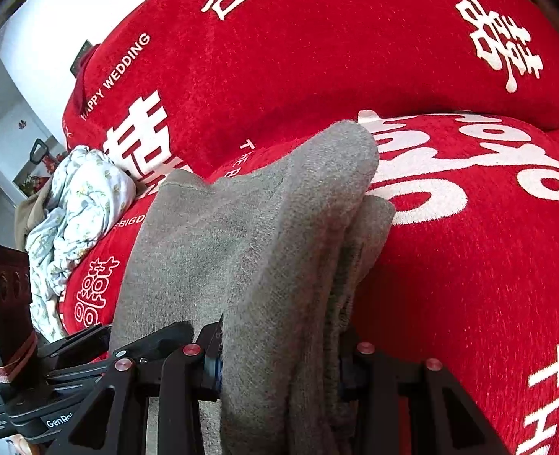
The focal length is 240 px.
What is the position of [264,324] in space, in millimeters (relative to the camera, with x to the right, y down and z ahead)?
(-5, 35, 79)

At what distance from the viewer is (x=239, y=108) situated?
0.396 meters

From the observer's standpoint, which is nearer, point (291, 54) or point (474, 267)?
point (474, 267)

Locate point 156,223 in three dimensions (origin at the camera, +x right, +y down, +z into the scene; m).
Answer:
(-0.107, -0.005, 0.184)

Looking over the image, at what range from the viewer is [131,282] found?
148mm

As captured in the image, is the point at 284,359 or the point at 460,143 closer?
the point at 284,359

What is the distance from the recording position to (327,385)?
73mm

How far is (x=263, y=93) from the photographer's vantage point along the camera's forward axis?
0.364 meters

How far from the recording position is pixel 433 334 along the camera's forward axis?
0.111 metres

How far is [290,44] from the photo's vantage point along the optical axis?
300 mm

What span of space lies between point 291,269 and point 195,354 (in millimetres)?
50

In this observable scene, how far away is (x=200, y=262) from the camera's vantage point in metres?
0.149

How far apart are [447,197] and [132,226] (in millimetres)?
604

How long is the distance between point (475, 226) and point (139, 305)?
0.863ft

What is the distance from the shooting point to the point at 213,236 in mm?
158

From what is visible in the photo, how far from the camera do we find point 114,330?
13.1 centimetres

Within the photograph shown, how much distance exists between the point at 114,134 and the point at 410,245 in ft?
2.664

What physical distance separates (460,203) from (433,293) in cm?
9.5

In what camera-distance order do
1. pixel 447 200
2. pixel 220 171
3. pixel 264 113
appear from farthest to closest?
pixel 220 171
pixel 264 113
pixel 447 200

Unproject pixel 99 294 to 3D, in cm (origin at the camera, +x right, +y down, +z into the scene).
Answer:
(-36.6, 12.8, 36.0)

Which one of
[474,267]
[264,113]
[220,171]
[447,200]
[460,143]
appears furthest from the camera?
[220,171]

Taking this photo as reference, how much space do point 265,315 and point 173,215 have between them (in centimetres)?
14.6

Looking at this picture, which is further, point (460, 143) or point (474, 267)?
point (460, 143)
